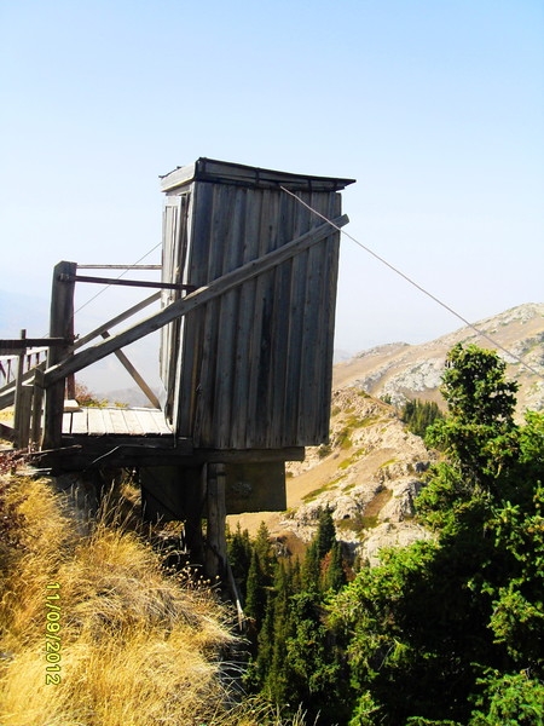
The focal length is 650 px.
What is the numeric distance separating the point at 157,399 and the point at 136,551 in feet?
14.8

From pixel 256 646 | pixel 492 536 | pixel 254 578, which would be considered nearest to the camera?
pixel 492 536

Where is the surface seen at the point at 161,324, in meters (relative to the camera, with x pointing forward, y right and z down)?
(7.62, -1.29, -0.45)

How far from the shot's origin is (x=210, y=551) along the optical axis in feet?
27.9

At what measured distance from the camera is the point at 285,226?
8562 millimetres

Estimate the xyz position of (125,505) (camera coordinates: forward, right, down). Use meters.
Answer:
(9.34, -2.11, 2.04)

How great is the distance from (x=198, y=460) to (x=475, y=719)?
183 inches

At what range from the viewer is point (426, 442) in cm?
1103

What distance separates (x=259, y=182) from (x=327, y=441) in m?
3.61

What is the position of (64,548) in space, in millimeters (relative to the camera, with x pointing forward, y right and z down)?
(6258, -1990, 1781)

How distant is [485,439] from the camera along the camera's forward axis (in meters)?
10.8

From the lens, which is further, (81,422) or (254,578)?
(254,578)

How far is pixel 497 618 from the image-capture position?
839 centimetres

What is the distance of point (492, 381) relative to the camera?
11.3 meters

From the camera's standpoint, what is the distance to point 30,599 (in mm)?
5199

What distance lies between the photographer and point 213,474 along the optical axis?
8.44 m

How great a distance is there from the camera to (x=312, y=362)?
8.80 meters

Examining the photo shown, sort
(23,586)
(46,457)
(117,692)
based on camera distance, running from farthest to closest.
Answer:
(46,457) → (23,586) → (117,692)

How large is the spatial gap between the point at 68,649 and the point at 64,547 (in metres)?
1.68

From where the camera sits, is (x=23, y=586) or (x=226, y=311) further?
(x=226, y=311)

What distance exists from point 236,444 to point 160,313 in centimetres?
198

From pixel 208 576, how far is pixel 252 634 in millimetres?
38238
